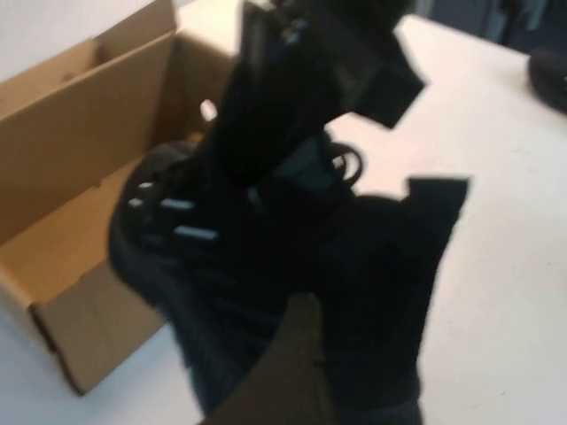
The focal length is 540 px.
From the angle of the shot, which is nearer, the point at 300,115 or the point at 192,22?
the point at 300,115

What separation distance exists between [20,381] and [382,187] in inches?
16.23

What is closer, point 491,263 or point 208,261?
point 208,261

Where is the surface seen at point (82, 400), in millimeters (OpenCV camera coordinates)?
(-164, 147, 451)

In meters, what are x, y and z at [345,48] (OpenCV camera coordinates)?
(0.023, -0.062, 0.190)

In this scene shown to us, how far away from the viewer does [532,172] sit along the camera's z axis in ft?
2.072

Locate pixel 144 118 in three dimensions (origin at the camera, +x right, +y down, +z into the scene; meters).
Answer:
(-0.160, -0.126, 0.639)

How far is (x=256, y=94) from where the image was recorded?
0.215m

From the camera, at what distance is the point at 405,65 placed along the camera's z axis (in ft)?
0.616

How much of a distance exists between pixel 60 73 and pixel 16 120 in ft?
0.805

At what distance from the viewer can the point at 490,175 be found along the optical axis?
62.8 cm

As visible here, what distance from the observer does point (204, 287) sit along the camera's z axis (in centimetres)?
24.2

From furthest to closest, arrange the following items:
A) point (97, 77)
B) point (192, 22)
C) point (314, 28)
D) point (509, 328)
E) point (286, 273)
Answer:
point (192, 22) → point (97, 77) → point (509, 328) → point (286, 273) → point (314, 28)

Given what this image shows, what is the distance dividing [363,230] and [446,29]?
0.760 m

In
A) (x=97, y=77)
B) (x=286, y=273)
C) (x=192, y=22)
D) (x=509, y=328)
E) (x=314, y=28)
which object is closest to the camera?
(x=314, y=28)

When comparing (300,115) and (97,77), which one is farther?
(97,77)

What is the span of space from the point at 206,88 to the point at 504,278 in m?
0.387

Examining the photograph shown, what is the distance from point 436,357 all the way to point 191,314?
0.300 metres

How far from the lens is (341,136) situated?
0.681 m

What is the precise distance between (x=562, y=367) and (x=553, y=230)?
0.163 meters

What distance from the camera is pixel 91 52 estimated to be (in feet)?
2.452

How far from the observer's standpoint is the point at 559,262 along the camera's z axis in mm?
541

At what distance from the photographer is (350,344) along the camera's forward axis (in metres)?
0.207
